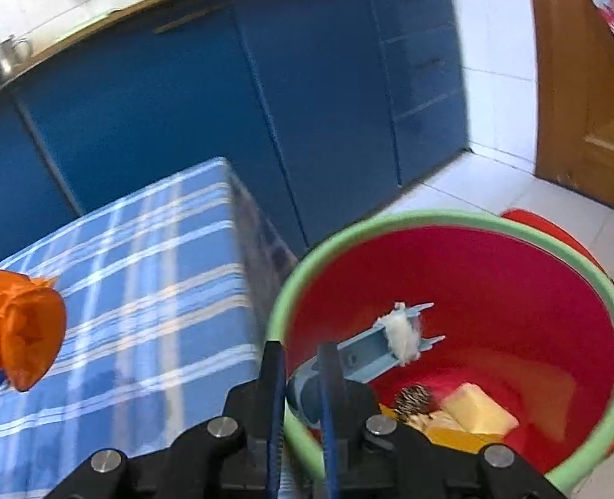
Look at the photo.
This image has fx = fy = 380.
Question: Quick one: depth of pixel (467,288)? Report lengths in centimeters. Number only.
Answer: 33.2

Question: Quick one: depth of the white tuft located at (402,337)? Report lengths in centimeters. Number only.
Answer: 14.4

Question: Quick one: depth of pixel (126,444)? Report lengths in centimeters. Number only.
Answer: 18.9

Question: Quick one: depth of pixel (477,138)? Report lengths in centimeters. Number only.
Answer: 129.2

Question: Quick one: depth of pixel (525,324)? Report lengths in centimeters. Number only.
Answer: 30.6

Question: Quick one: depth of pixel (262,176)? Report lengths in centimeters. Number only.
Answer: 90.0

